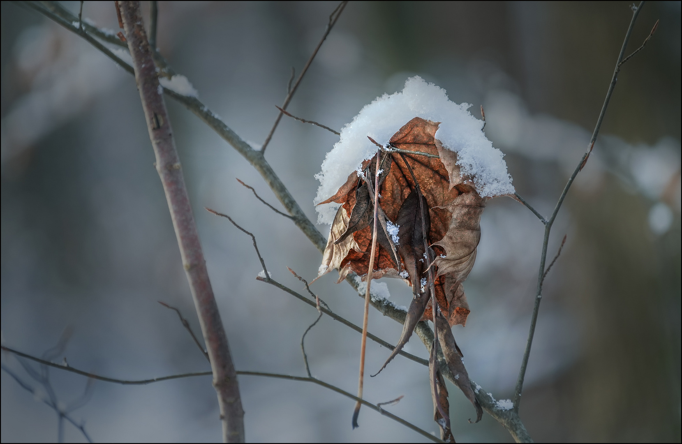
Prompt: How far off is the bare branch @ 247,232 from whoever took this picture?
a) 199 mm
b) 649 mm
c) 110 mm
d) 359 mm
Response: a

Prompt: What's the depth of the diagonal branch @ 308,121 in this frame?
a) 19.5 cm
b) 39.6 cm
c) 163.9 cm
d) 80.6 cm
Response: a

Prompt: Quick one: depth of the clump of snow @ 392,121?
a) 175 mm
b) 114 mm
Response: a

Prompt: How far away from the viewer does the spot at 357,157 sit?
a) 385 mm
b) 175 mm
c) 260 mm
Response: b

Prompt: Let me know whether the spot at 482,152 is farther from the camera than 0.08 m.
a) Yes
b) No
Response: a

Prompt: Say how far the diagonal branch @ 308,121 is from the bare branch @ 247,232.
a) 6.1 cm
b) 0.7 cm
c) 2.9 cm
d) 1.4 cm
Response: a

